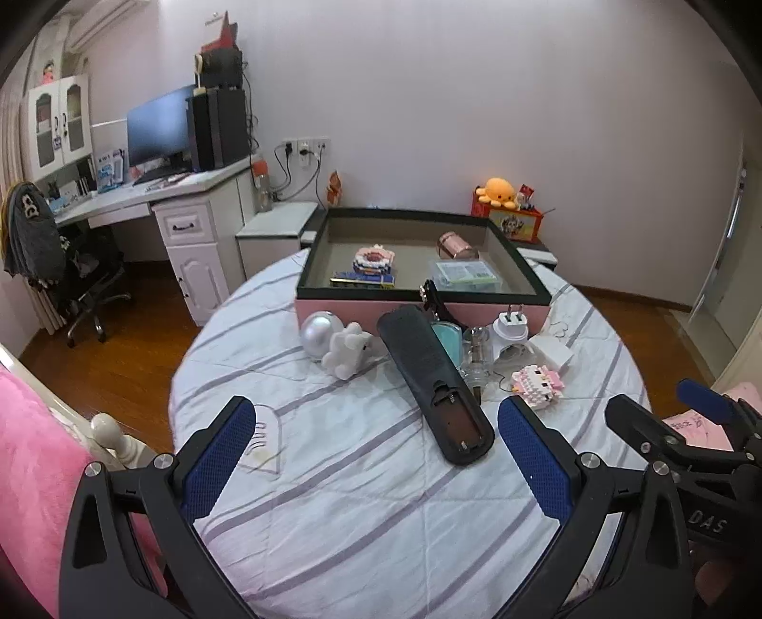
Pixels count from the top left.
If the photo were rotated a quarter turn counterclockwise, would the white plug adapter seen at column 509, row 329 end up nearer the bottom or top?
Top
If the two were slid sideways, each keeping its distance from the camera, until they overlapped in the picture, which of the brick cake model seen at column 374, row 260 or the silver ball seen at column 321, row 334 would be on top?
The silver ball
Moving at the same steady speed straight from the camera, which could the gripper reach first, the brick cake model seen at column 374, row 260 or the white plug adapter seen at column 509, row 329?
The white plug adapter
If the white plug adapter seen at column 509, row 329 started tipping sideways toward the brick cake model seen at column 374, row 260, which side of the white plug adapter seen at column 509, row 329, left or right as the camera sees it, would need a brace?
Left
